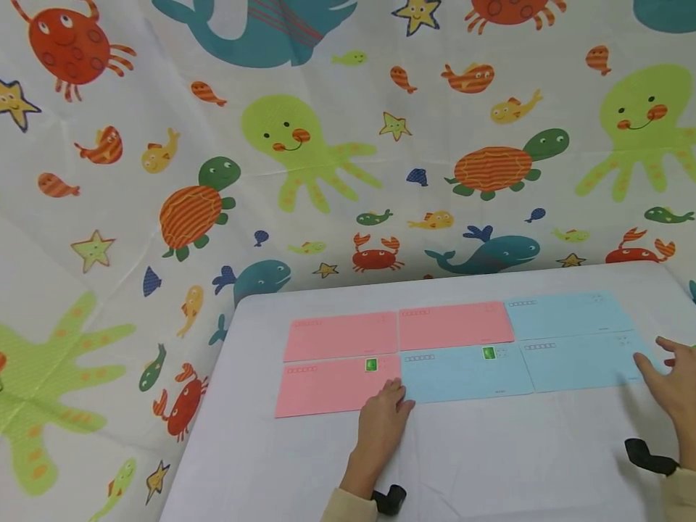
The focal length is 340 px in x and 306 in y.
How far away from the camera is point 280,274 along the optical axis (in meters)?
0.894

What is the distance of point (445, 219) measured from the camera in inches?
29.54

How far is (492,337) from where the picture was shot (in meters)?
0.653

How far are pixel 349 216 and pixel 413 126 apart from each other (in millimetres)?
269

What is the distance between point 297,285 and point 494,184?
0.571 metres

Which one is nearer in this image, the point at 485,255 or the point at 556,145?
the point at 556,145

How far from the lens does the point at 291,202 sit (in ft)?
2.464

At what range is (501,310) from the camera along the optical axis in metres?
0.682

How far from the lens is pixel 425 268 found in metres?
0.909

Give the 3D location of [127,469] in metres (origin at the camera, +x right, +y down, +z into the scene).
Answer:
(-0.333, 0.356, 0.578)

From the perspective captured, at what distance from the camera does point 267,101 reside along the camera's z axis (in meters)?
0.606

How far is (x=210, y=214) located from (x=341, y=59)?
0.407 meters

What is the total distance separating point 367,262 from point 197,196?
16.37 inches

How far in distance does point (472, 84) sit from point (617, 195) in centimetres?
39.0

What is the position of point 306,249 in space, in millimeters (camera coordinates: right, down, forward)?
(-98, -29, 861)

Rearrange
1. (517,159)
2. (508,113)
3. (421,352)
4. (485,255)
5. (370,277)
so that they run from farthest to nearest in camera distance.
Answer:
(370,277)
(485,255)
(421,352)
(517,159)
(508,113)

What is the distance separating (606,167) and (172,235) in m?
0.818

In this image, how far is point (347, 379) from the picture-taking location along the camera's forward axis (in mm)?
648

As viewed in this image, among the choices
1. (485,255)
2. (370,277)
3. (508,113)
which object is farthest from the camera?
(370,277)

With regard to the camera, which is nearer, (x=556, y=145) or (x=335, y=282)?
(x=556, y=145)

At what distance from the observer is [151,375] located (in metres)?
0.622

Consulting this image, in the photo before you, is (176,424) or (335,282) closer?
(176,424)

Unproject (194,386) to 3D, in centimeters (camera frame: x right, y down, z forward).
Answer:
(-30.8, 28.5, 74.8)
